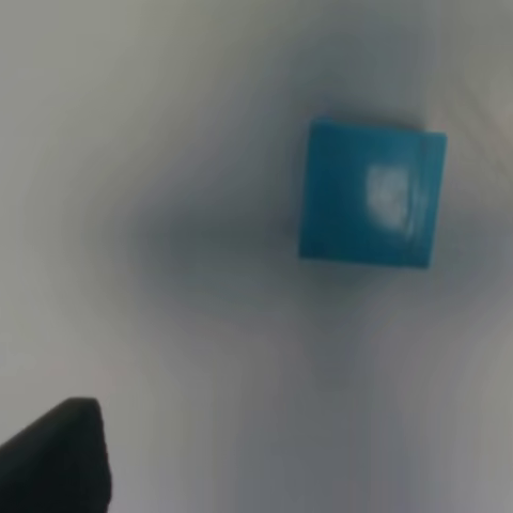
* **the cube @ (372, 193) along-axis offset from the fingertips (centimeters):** 8.4
